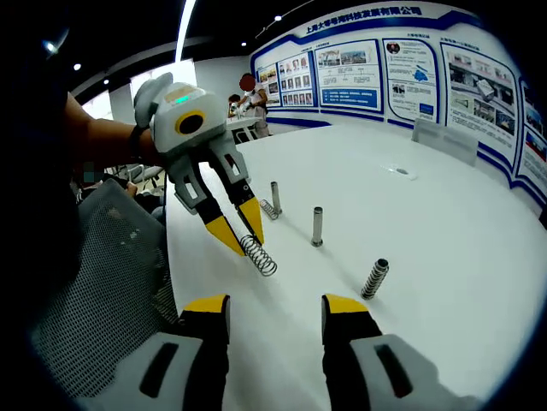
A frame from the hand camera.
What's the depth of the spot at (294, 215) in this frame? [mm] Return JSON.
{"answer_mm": 314}

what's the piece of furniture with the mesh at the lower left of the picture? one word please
chair

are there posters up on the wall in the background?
yes, there are

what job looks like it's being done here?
someone seems to be using grippers to put springs onto upright metal pins on a table.

